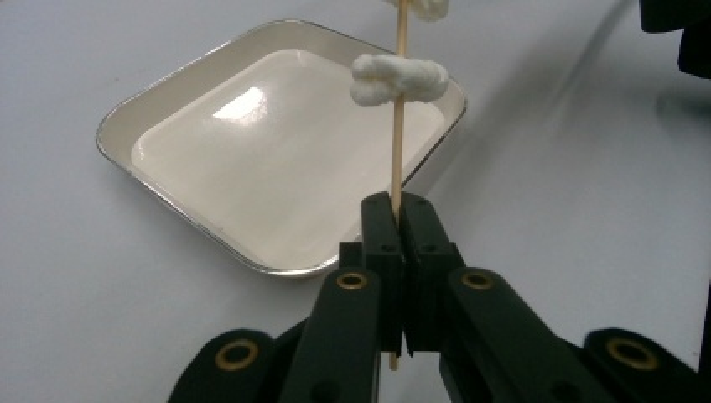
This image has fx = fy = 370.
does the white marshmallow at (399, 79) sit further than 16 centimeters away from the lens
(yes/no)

No

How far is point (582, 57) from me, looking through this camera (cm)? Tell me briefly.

Point (582, 57) lies at roughly 25 centimeters from the camera.

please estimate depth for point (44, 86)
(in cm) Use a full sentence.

The estimated depth of point (44, 86) from the camera is 23 centimeters.

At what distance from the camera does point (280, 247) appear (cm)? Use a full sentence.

The distance between the camera and point (280, 247) comes out to 16 centimeters.

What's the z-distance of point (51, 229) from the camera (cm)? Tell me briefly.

The depth of point (51, 229) is 17 centimeters.

